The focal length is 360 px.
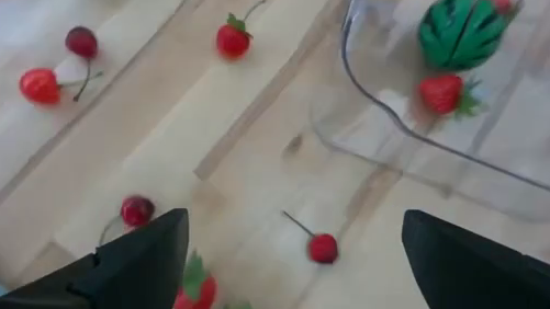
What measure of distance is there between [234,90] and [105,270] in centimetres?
23.2

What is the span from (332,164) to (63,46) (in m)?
0.229

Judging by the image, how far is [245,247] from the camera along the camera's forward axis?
0.847ft

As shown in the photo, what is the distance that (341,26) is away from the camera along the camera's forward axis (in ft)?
1.041

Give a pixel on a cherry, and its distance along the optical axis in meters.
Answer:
(323, 249), 0.252 meters

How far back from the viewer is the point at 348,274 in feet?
0.873

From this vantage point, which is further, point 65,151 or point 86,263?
point 65,151

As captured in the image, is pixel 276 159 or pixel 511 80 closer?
pixel 276 159

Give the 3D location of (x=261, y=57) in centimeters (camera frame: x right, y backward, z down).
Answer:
(-1.1, -29.7, -8.1)

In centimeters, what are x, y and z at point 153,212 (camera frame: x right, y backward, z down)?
(-8.5, -24.3, 4.0)

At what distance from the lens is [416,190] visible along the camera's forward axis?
292mm

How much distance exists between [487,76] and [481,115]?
4.1 centimetres

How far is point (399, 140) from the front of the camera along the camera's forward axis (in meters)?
0.299

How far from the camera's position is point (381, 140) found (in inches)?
11.69

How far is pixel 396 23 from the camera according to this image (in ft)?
1.076

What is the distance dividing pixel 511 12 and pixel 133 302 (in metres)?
0.382

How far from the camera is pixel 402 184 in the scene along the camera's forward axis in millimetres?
291

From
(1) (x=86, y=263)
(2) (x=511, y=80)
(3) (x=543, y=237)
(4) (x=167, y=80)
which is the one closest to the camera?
(1) (x=86, y=263)
